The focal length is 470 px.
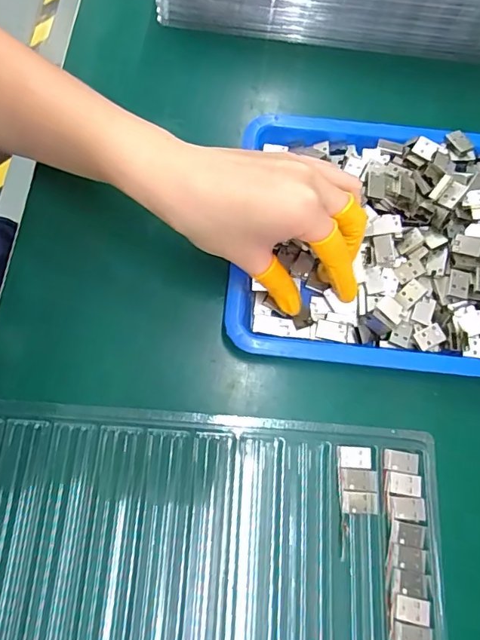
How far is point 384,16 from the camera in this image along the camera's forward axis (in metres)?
0.35

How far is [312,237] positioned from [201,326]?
0.11 m

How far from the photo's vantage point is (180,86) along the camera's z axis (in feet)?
1.34

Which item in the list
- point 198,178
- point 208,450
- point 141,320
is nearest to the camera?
point 198,178

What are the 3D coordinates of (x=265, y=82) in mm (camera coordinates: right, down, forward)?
(23, -215, 405)

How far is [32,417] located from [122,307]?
9.0 centimetres

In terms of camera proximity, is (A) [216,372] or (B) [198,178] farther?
(A) [216,372]

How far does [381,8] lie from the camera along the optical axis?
34.2 centimetres

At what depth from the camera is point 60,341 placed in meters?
0.32

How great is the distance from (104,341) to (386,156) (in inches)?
9.13

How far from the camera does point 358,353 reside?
0.962 ft

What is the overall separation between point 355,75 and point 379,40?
0.03 metres

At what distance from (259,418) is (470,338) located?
13.9cm

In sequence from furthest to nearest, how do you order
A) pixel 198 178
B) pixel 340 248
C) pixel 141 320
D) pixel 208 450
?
pixel 141 320
pixel 208 450
pixel 340 248
pixel 198 178

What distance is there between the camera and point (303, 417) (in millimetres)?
309

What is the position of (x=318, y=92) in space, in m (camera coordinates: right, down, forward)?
(0.071, -0.206, 0.407)

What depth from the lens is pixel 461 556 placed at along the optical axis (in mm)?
308

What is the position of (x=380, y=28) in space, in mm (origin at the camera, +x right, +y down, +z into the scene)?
(112, -234, 358)

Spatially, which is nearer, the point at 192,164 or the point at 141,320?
the point at 192,164

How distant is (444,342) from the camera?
0.30 metres

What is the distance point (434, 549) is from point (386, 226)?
0.637 feet

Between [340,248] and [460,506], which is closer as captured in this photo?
[340,248]

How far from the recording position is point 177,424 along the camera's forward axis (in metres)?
0.30
